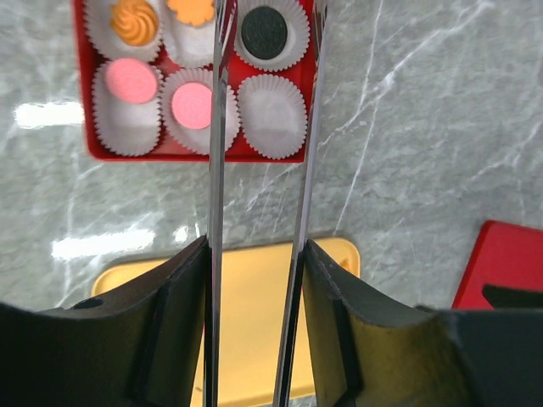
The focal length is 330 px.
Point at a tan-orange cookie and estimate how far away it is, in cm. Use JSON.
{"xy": [134, 20], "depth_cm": 29.4}
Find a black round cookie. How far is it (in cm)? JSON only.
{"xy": [265, 33], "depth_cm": 31.6}
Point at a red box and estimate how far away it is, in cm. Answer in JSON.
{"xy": [300, 74], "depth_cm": 33.7}
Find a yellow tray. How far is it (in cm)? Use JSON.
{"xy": [255, 271], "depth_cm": 39.4}
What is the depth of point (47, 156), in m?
0.322
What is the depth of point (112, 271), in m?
0.358
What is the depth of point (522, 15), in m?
0.385
